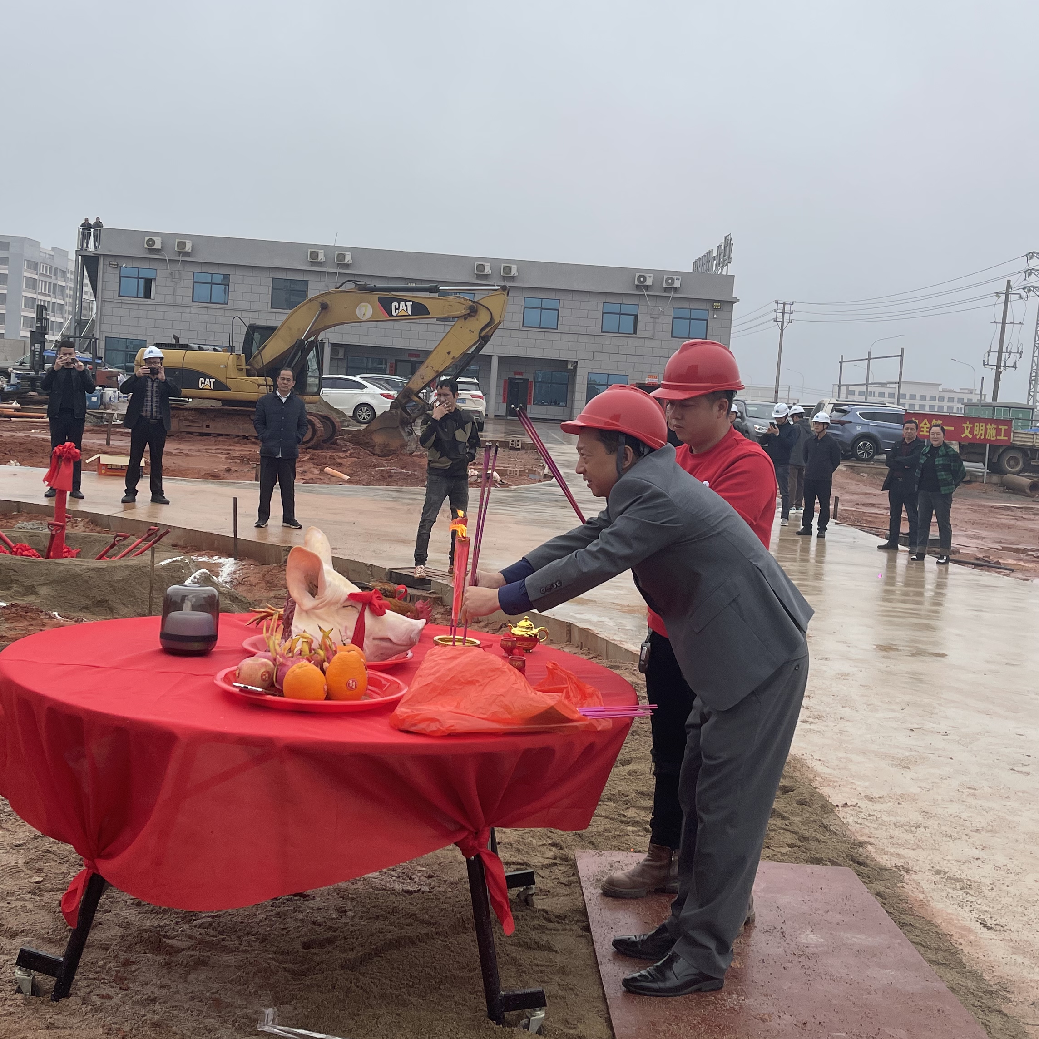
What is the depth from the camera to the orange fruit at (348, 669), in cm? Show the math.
Edges: (346, 644), (346, 701)
Real size across the view ≈ 14.1 cm
Size in the image = 701 − 644 = 57 px
Focal length ≈ 1140 px
Distance = focal length × real size ÷ size in the image = 1140 × 14.1 ÷ 57 = 282.0 cm
